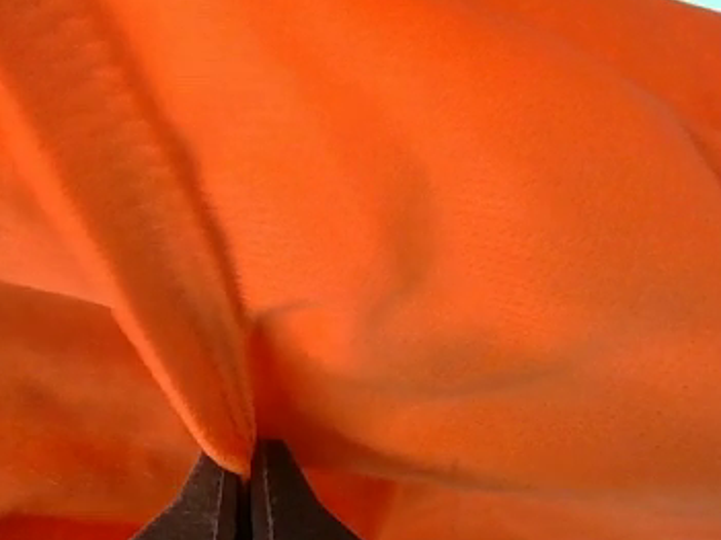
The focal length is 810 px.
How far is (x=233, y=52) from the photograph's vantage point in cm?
12.3

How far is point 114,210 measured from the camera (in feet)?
0.396

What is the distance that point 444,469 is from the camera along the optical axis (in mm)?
150

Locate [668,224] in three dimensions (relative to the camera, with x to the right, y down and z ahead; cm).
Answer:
(5.0, -0.7, 14.0)

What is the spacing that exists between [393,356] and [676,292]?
1.88 inches

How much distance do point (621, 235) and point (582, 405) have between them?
0.101 feet

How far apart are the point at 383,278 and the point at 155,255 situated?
0.119 ft

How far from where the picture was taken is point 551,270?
0.133m

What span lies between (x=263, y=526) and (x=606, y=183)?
0.078 metres

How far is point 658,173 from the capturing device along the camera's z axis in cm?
14.0

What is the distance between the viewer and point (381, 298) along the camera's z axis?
13.3cm

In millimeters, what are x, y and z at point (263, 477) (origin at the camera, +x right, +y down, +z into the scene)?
(-14, 30, 116)

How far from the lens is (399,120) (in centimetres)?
12.8

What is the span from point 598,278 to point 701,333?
0.075 feet

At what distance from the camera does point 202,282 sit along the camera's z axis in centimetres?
12.9

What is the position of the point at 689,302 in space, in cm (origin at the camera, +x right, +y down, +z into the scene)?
(5.4, 0.6, 14.2)

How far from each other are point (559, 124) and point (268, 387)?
0.064 m

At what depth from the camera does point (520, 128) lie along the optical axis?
0.428ft
